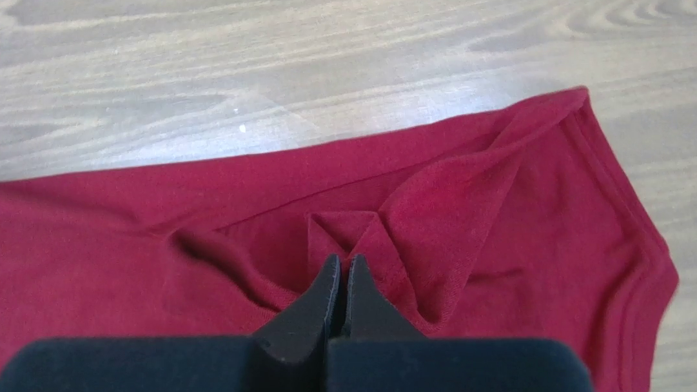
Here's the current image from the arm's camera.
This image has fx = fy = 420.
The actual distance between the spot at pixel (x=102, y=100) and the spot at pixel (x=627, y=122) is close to 0.313 m.
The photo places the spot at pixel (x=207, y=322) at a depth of 0.258 m.
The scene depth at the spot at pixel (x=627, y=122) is 0.240 m.
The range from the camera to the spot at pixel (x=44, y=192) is 0.264 m.
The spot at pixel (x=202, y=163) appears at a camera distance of 0.257 m.
